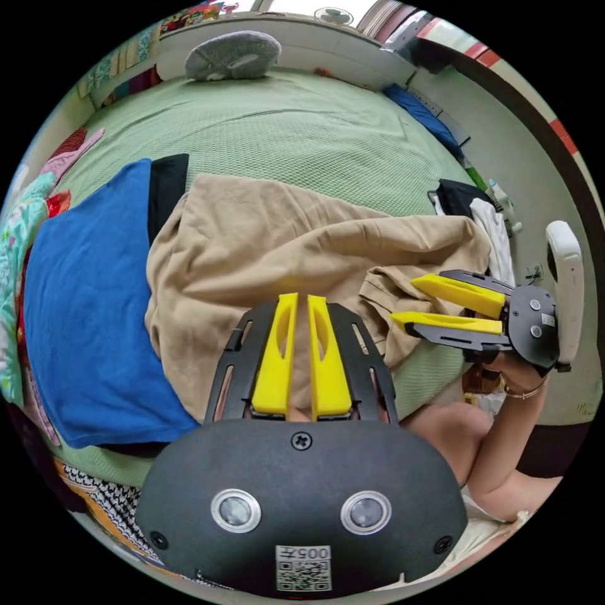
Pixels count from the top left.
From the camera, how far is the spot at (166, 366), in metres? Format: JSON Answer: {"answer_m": 0.114}
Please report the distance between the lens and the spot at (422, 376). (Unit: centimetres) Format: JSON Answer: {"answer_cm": 24.6}
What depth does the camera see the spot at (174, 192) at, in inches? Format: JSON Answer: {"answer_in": 6.5}
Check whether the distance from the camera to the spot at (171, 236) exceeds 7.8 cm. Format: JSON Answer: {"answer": true}
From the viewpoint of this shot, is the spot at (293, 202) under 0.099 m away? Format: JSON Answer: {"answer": false}
